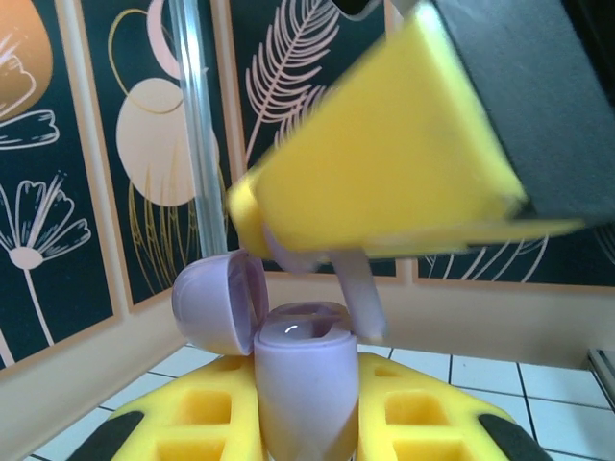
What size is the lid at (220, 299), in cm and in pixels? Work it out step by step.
Physical size ~ 2.0 cm
Edge pixels: (220, 255), (220, 353)
Size in pixels = 353 - 255 = 98 px
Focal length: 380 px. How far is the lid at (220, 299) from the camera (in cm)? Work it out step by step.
Depth = focal length * physical size / size in pixels = 380 * 2.0 / 98 = 7.8 cm
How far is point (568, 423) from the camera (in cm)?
47.2
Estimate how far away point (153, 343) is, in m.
0.728
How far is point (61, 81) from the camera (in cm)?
56.4
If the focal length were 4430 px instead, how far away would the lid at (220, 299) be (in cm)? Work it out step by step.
Depth = focal length * physical size / size in pixels = 4430 * 2.0 / 98 = 90.4 cm
